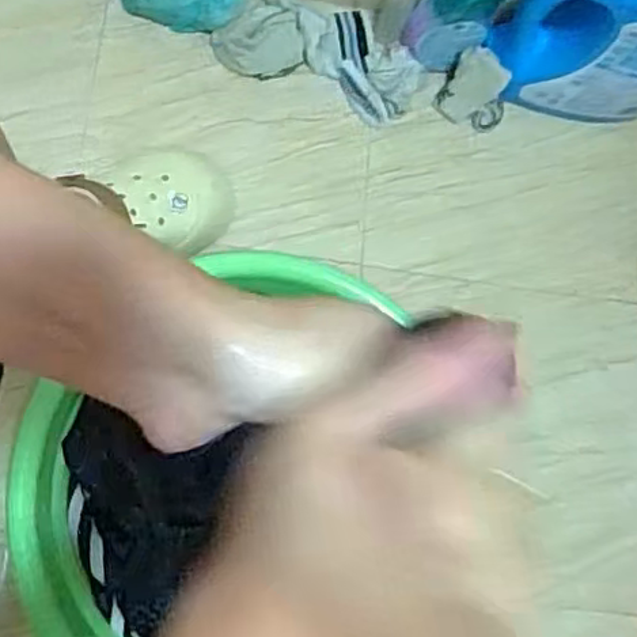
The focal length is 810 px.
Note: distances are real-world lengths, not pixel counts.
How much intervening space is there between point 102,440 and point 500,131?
516 mm

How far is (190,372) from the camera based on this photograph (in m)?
0.23

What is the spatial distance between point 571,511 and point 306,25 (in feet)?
1.75

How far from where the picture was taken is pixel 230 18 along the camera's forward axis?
79.3 centimetres

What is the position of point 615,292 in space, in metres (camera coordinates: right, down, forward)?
(0.298, -0.030, 0.860)

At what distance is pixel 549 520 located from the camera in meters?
0.81

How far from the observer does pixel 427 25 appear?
2.596 feet

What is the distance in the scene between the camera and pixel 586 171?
0.88 metres

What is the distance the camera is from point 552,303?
843mm

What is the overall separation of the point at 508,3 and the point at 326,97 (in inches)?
7.67

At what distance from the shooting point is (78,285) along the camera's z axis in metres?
0.23

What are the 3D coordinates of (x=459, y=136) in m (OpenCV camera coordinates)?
(0.147, -0.192, 0.853)

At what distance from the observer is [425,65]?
2.818 feet

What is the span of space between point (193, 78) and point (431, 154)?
26.0 centimetres

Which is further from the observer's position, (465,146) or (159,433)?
(465,146)

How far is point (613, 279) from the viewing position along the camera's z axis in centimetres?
86.4

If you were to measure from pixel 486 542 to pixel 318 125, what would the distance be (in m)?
0.67

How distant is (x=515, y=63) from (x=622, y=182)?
0.18m

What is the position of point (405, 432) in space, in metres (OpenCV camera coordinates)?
(0.021, 0.028, 0.210)

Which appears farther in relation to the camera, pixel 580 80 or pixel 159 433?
pixel 580 80
